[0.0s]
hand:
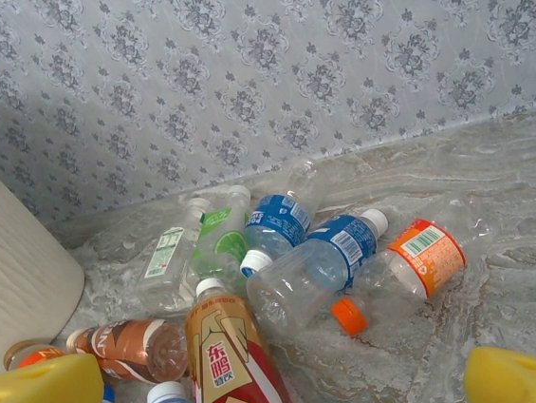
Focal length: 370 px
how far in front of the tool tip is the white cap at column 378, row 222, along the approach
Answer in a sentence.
Moving straight along its axis, the tool tip reaches the level of the white cap at column 378, row 222 after 0.272 meters.
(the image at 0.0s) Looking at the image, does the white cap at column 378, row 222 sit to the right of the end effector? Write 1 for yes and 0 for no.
1
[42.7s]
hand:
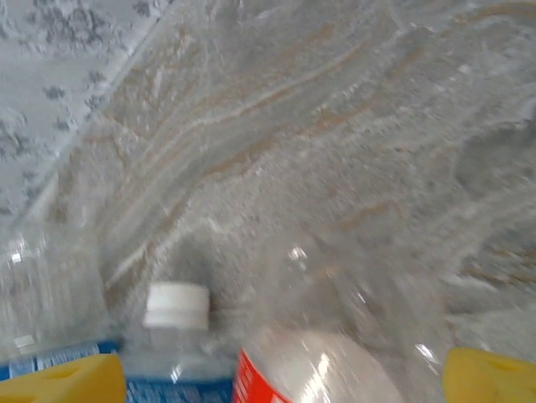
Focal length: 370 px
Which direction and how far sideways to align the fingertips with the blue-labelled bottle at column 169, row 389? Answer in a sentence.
I need to move sideways to line up with the blue-labelled bottle at column 169, row 389, and the move is 0.045 meters left.
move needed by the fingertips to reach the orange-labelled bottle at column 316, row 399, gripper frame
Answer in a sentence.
To touch the orange-labelled bottle at column 316, row 399, the robot must shift its gripper 0.009 meters right, 0.016 meters down and 0.004 meters forward.
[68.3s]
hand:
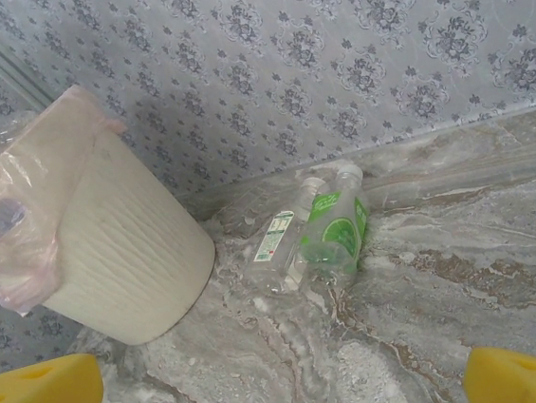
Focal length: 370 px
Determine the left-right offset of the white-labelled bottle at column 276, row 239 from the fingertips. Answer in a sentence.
The lateral shift required before the jaws line up with the white-labelled bottle at column 276, row 239 is 0.003 meters left.
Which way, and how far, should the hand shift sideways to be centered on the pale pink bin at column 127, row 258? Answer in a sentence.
Measured left/right from the fingertips, the pale pink bin at column 127, row 258 sits 0.191 meters left.
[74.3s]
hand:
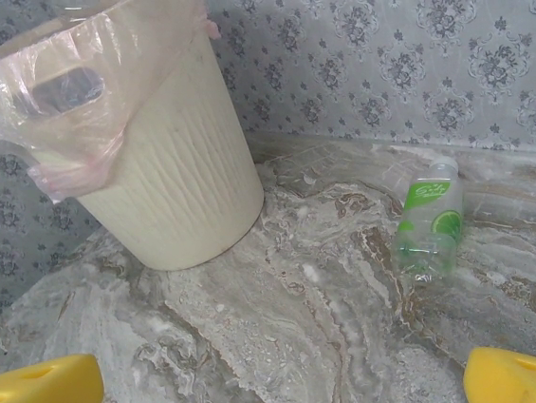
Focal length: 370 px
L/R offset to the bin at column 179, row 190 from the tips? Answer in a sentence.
Measured sideways from the fingers, the position of the bin at column 179, row 190 is 0.114 meters left.
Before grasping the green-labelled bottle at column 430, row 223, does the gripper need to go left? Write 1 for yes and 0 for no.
0
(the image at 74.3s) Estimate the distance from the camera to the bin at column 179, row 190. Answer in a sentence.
In camera coordinates, the bin at column 179, row 190 has a depth of 0.420 meters.
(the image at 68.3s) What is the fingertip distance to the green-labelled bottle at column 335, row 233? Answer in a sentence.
The separation between the fingertips and the green-labelled bottle at column 335, row 233 measures 0.297 meters.
